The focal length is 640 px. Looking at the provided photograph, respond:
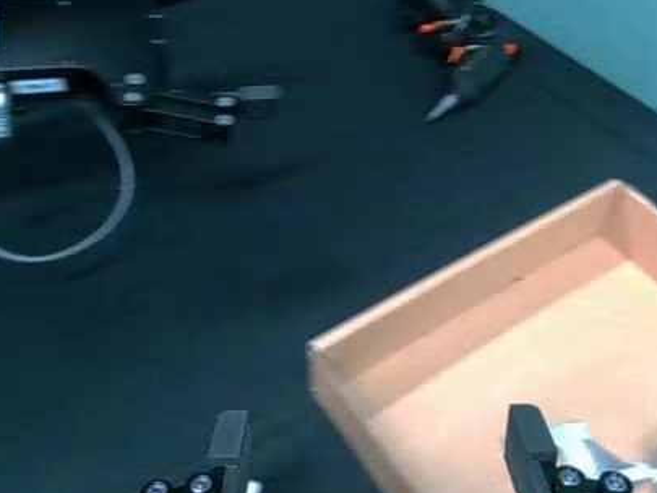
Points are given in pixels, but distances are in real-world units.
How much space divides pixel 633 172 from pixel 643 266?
0.086m

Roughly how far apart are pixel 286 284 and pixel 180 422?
0.092m

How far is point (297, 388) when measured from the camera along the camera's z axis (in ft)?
1.016

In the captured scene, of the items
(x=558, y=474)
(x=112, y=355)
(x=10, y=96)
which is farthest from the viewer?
(x=112, y=355)

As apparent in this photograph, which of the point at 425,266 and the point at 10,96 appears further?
the point at 425,266

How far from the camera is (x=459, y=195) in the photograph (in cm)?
40.0

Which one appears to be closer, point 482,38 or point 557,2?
point 482,38

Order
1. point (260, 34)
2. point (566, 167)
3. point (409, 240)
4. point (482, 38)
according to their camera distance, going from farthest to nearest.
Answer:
point (260, 34) > point (482, 38) > point (566, 167) > point (409, 240)

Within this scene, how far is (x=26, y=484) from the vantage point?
0.909ft

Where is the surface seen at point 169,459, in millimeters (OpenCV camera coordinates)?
(-70, 93, 286)

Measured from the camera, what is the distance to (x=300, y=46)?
506 millimetres

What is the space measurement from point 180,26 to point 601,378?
0.410 meters

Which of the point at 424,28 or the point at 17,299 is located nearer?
the point at 17,299

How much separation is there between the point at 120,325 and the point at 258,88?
140 millimetres

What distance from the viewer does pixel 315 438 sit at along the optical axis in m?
0.294

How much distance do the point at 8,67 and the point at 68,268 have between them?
118 mm

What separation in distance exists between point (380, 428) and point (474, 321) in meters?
0.078

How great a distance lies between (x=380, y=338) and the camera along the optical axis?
11.98 inches

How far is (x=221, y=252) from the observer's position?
14.32 inches

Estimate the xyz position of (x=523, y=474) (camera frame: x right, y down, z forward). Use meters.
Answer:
(0.045, 0.052, 0.150)

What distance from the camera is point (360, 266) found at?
36.0 cm

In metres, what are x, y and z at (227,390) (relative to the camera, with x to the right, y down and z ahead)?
(-0.048, 0.068, 0.309)

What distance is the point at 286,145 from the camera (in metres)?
0.426
